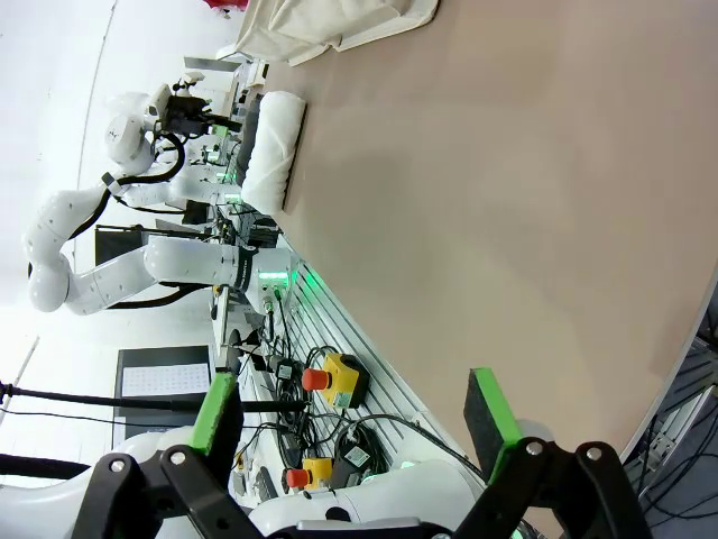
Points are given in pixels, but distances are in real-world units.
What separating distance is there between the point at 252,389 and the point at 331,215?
941 millimetres

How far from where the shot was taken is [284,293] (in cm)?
109.0

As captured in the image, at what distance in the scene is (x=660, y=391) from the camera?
0.149 m

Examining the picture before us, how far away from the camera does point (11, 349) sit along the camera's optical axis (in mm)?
2927

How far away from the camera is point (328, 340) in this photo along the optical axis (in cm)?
85.4

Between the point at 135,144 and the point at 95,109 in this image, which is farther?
the point at 95,109

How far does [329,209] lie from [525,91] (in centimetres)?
32.8

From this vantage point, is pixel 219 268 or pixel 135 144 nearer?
pixel 135 144

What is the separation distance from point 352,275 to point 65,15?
21.307ft

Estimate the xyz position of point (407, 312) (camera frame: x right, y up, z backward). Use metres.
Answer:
(0.041, -0.030, -0.348)

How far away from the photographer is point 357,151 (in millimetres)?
470

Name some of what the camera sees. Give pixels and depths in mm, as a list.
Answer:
- white towel (275, 147): 665 mm

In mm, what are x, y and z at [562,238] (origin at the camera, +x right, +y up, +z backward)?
(116, 22, -212)

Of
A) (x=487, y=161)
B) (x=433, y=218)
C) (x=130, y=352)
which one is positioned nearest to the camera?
(x=487, y=161)

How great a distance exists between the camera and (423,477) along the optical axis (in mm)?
438

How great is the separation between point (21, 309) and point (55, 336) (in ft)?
2.466

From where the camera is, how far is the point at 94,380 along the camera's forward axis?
308.7 centimetres

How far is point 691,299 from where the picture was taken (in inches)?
5.50
